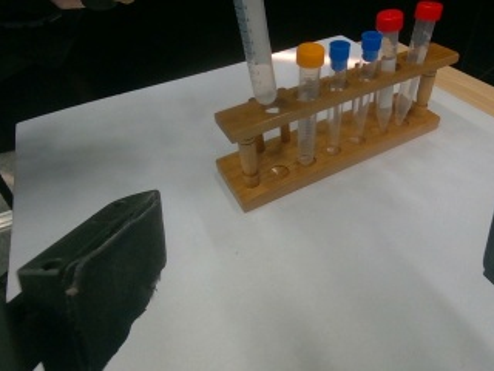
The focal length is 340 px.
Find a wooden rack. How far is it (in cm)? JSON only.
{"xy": [260, 183], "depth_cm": 30.5}
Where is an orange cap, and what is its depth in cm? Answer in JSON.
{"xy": [309, 50], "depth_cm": 24.2}
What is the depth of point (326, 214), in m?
0.296
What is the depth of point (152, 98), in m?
0.459
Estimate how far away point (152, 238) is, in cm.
7.9
